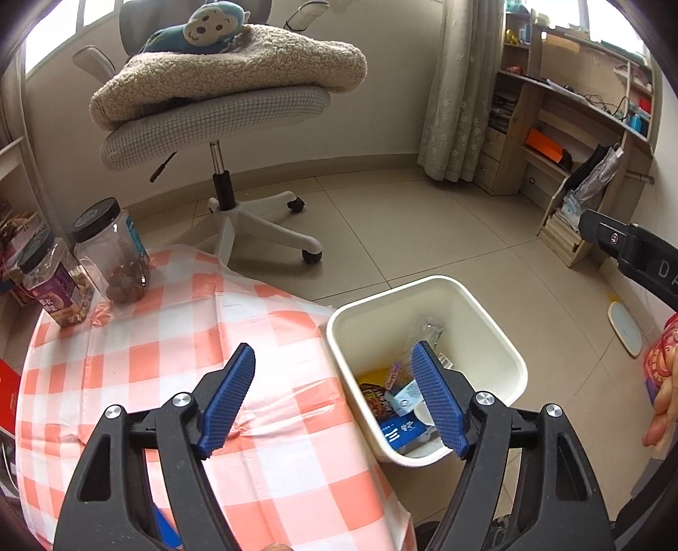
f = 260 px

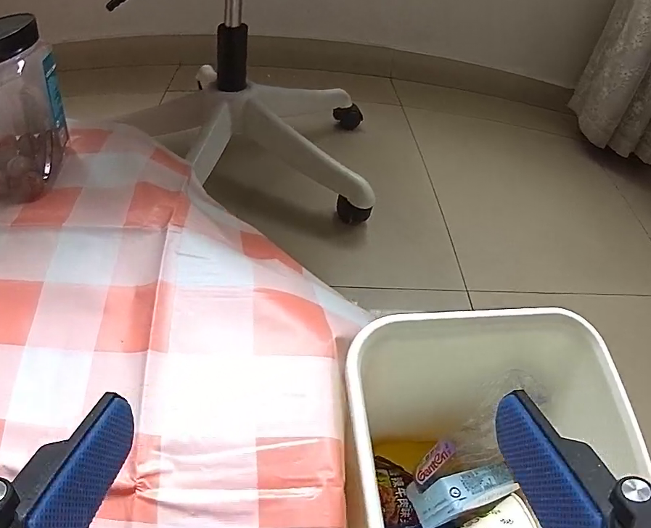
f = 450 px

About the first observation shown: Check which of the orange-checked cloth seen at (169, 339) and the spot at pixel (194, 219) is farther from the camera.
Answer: the spot at pixel (194, 219)
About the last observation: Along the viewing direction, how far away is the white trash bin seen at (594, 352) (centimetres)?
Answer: ~32.2cm
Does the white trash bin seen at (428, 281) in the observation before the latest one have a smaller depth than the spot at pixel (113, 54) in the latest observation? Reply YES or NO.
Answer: YES
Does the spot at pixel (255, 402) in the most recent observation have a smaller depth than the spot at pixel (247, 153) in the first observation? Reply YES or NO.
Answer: YES
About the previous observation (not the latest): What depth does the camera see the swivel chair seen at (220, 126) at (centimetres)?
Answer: ~34.4cm
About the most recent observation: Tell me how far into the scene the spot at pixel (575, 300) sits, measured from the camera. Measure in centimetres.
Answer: ~72.8cm
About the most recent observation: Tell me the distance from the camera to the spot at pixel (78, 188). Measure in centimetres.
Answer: ~36.5cm
